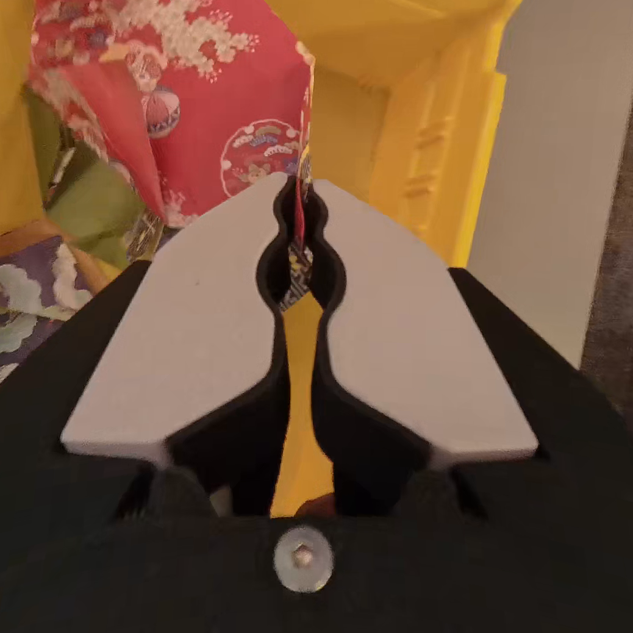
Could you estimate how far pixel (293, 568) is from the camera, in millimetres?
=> 57 millimetres.
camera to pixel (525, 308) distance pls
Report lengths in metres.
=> 0.300 metres.
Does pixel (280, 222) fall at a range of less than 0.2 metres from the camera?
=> Yes.
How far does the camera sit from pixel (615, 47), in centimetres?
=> 29.0 centimetres.
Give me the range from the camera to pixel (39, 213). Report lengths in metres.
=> 0.233 metres.
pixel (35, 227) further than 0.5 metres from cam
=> No.
